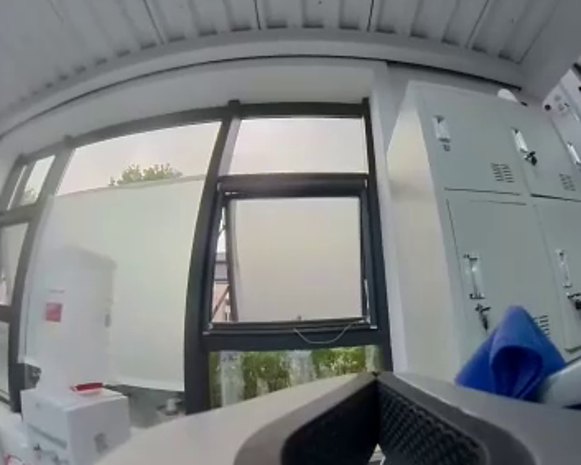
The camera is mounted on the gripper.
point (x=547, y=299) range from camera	36.8 centimetres
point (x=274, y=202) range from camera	156.7 centimetres
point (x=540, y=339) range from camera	10.0 centimetres
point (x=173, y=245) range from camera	147.6 centimetres
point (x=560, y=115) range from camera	59.8 centimetres
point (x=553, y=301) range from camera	36.1 centimetres
